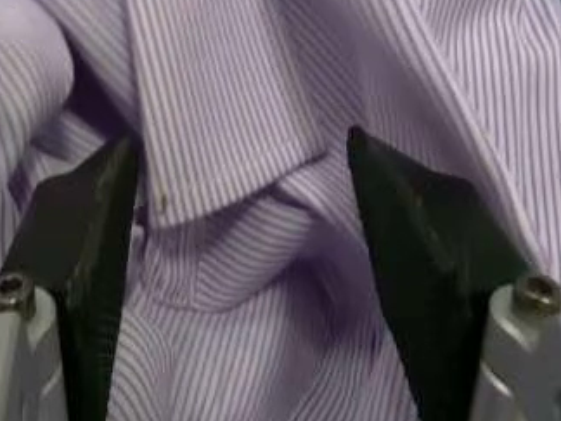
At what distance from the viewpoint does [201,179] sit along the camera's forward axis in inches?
5.54

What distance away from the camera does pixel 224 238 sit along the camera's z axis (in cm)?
14.7

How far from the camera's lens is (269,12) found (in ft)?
0.495

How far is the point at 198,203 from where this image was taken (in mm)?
140

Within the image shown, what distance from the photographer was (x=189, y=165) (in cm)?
14.0

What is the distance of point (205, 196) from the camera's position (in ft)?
0.460
